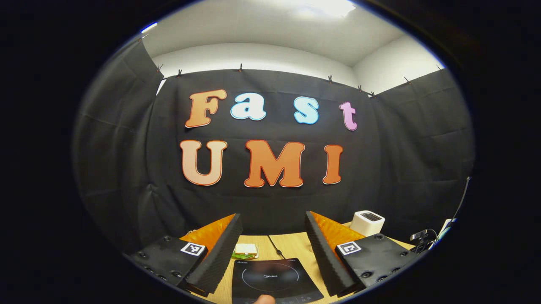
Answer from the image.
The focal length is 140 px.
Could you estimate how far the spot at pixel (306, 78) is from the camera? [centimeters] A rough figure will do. about 95 cm
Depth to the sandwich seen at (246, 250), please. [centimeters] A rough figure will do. about 48 cm
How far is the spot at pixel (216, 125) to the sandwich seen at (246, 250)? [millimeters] about 811 mm
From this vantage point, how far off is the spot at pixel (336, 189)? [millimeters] about 846 mm
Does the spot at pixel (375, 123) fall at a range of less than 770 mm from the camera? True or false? false
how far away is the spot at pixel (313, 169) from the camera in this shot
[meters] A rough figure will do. about 0.82 m
